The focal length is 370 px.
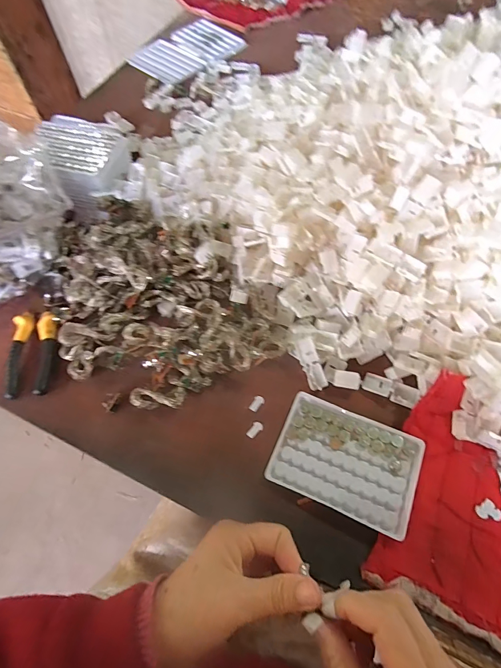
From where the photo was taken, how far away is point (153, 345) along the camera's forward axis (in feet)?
1.272

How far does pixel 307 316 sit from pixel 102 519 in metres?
0.907

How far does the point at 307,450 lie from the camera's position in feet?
1.186

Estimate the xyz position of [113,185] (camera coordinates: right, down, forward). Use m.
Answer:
(-0.180, -0.195, 0.488)

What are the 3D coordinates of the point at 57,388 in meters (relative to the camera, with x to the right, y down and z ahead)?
(-0.208, 0.059, 0.397)

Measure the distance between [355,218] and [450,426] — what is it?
0.237 m

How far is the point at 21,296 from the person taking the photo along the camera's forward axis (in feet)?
1.454

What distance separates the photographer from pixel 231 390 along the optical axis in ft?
1.310

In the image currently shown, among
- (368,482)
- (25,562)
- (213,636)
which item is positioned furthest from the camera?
(25,562)

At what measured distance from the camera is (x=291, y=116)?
46.8 centimetres

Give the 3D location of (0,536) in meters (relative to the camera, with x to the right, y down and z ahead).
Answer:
(-0.649, 0.526, 0.959)

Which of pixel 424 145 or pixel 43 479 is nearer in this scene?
pixel 424 145

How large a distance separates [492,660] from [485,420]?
18.8 centimetres

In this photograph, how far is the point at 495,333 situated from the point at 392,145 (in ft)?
0.749

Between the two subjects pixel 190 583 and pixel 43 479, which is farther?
pixel 43 479

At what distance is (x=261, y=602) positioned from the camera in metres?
0.232

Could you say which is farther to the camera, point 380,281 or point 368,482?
point 380,281

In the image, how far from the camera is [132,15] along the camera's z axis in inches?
35.55

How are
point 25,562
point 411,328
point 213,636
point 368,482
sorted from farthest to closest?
point 25,562 > point 411,328 > point 368,482 > point 213,636

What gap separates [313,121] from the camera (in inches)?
17.92

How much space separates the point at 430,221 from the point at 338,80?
0.234 m

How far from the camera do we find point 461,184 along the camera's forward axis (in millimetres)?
383

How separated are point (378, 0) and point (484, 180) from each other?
0.746 m
